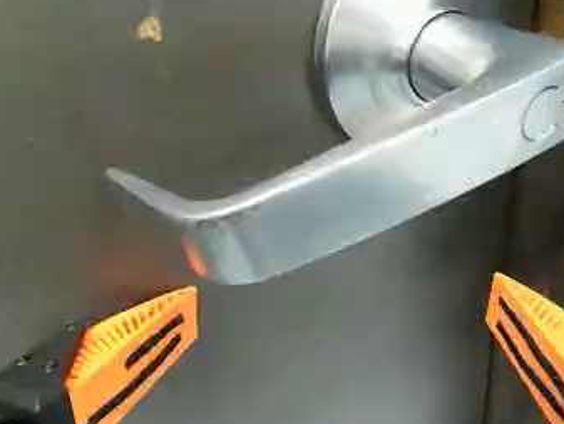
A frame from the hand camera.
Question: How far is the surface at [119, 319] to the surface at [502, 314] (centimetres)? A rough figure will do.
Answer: about 15 centimetres

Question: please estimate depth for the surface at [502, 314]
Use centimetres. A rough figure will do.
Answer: about 16 centimetres

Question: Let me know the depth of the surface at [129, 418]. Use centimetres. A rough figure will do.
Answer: about 17 centimetres

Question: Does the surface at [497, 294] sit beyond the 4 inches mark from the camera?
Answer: yes

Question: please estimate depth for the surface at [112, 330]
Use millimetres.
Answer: about 141 millimetres

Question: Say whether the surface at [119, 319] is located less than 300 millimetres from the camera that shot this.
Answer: yes

